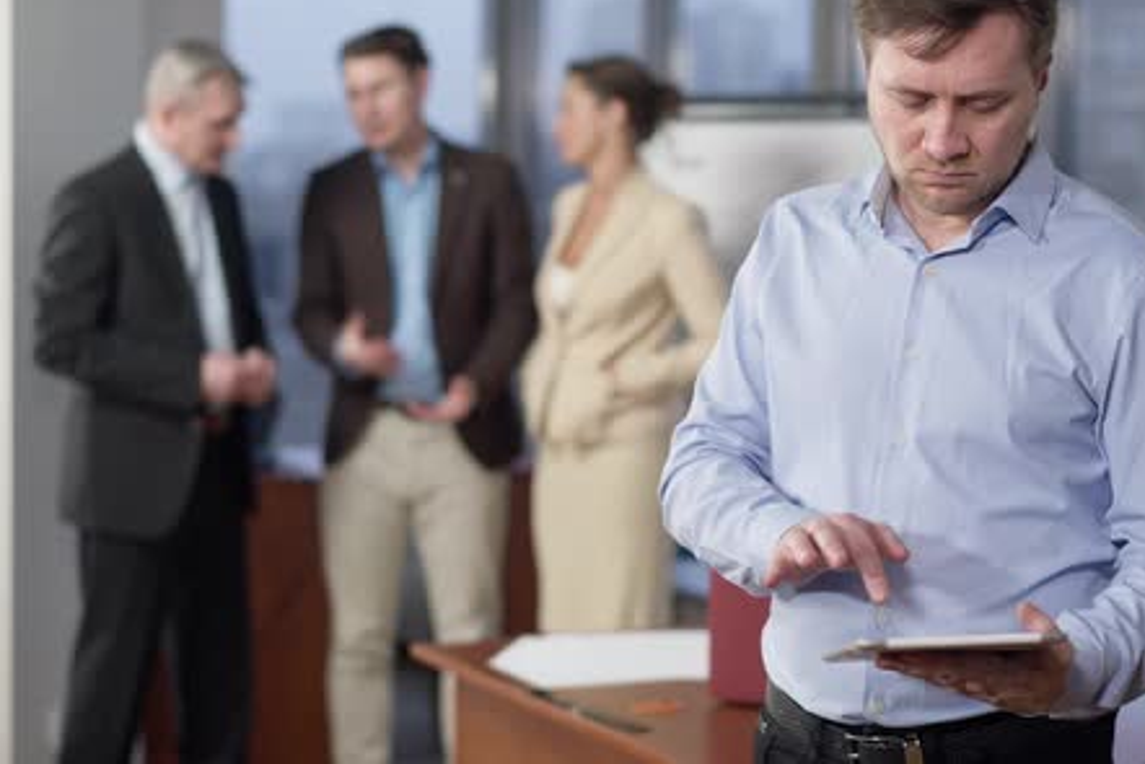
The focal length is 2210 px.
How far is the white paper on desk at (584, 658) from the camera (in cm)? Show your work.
Endpoints: (488, 664), (709, 656)
True size ≈ 36.8 cm
Size in pixels = √((709 − 488)² + (664 − 656)²) = 221 px
Depth = focal length × true size / size in pixels = 2210 × 36.8 / 221 = 368.0 cm
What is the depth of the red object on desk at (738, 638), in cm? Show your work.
Endpoints: (738, 587), (734, 705)
True size ≈ 17.7 cm
Size in pixels = √((738 − 734)² + (705 − 587)²) = 118 px
Depth = focal length × true size / size in pixels = 2210 × 17.7 / 118 = 331.5 cm
